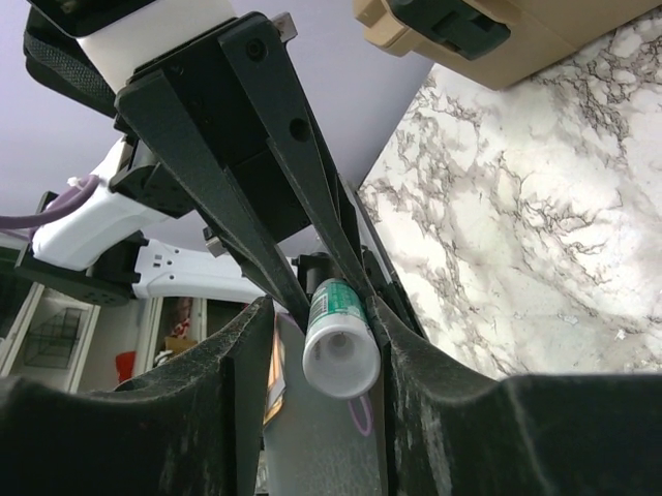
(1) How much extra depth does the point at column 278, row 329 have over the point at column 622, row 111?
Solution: About 0.585 meters
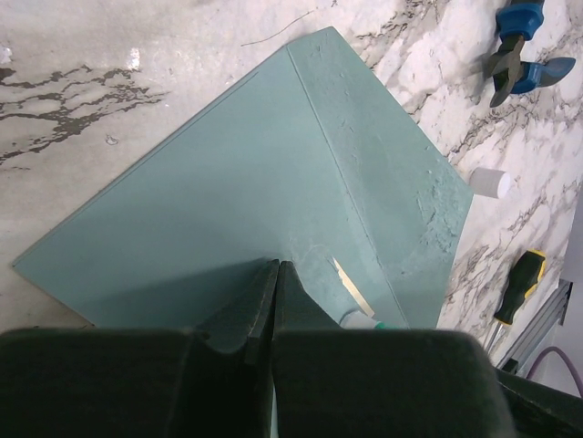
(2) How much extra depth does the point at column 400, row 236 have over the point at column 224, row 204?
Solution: About 0.079 meters
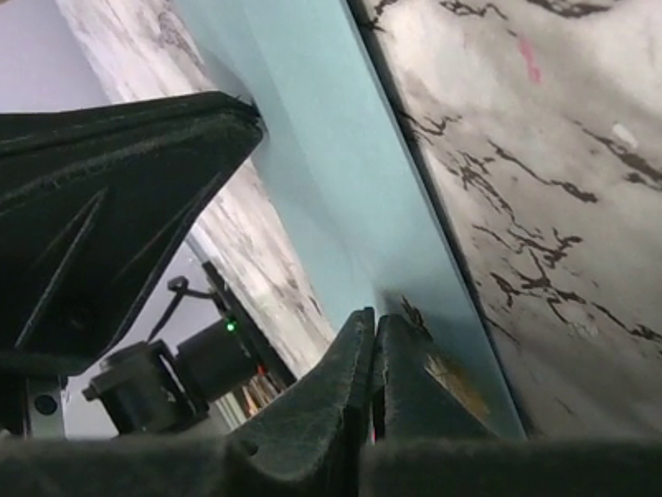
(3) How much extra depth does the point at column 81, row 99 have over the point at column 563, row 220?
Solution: About 0.655 meters
